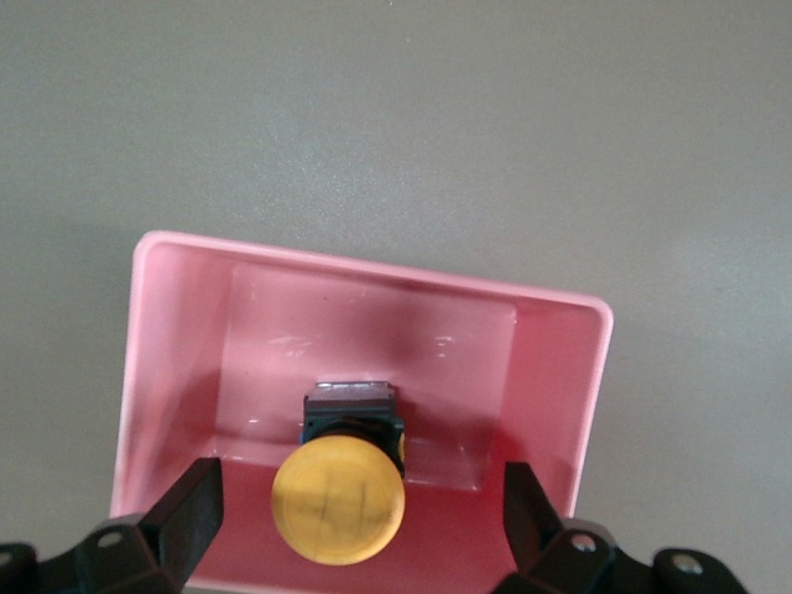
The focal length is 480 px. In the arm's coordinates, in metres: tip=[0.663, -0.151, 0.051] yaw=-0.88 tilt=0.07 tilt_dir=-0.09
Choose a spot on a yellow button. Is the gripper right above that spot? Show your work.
Yellow button: pixel (338, 503)
Going straight down, the gripper lands at: (367, 473)
Offset right in the image ≈ -0.008 m
Offset up in the image ≈ 0.003 m
Image right, in the arm's axes = (cos(yaw), sin(yaw)) = (cos(-0.88), sin(-0.88)) = (0.637, -0.771)
Image up, in the arm's axes = (-sin(yaw), cos(yaw)) = (0.771, 0.637)
Move = offset right × image right + offset up × image up = -0.008 × (0.637, -0.771) + 0.003 × (0.771, 0.637) = (-0.003, 0.008) m
New position = tip + move = (0.663, -0.151) + (-0.003, 0.008) = (0.660, -0.143) m
Length of the move = √((-0.003)² + 0.008²) = 0.009 m
Lined up (within 0.02 m)? 0.009 < 0.02, so yes
